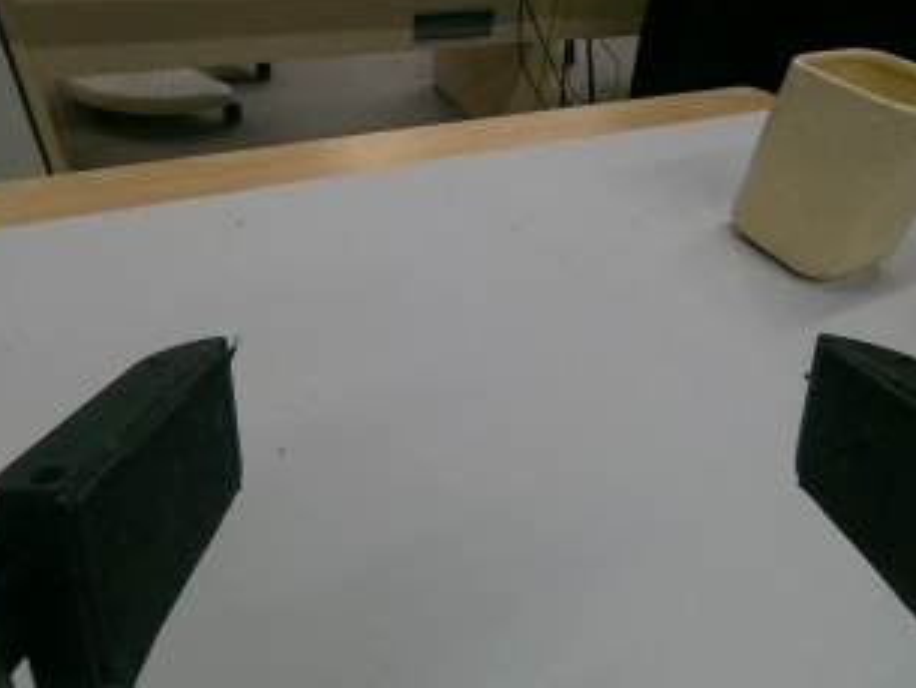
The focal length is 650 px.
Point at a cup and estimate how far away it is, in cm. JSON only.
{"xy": [872, 121], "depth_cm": 32.6}
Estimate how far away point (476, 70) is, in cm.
188.1
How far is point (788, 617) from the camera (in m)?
0.224
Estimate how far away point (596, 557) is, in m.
0.235
